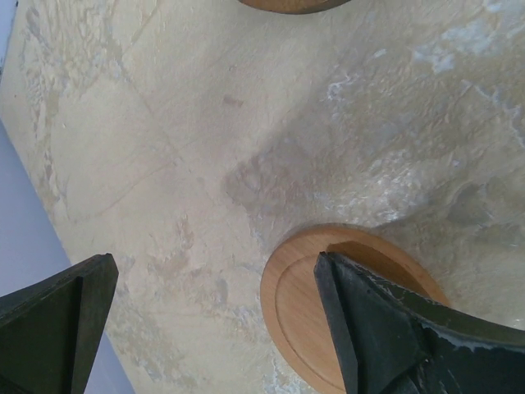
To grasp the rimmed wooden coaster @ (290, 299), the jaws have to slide right.
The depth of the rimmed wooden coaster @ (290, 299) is 17.1 cm.
